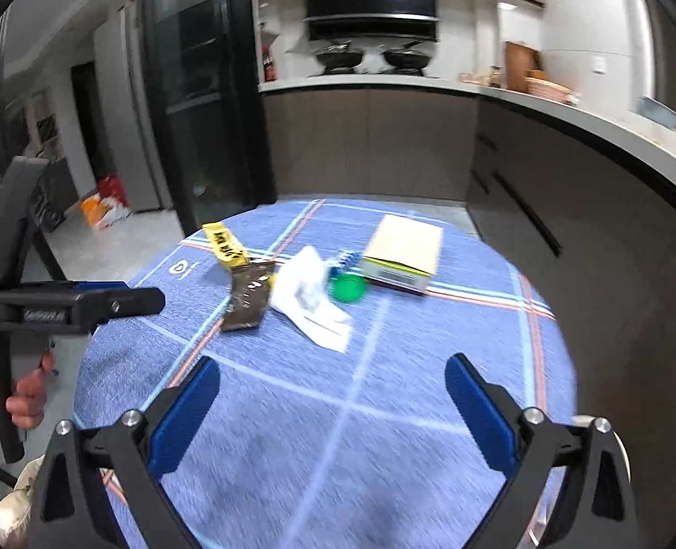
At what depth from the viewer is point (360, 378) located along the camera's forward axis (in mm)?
227

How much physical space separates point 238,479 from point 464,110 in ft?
5.682

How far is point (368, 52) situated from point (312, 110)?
68.5cm

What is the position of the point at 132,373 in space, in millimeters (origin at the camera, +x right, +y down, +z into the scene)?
(-214, 103, 224)

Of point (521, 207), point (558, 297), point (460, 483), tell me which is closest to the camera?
point (460, 483)

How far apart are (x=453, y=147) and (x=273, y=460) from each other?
1695mm

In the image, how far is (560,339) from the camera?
0.757ft

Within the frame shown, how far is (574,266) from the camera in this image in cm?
56.5

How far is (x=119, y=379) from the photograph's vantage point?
0.707ft

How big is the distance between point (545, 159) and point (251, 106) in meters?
1.496

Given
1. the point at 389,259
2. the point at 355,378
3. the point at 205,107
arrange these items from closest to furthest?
1. the point at 355,378
2. the point at 389,259
3. the point at 205,107

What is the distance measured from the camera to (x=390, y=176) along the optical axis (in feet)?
5.333

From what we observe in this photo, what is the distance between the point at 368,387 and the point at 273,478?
0.350ft

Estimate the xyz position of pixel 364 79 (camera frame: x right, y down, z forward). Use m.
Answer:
(0.148, -1.058, 1.268)

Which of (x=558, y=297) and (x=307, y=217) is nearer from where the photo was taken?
(x=307, y=217)

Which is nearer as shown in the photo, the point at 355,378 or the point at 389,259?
the point at 355,378

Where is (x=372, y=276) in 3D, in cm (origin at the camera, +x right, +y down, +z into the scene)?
(3.7, 0.2, 30.4)

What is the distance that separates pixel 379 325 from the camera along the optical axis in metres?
0.271

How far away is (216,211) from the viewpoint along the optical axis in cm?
137.1

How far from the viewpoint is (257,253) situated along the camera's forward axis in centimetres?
37.6

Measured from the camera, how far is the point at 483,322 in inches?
10.30

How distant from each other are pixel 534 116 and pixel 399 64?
3.531 feet

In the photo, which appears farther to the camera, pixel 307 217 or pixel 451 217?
pixel 451 217
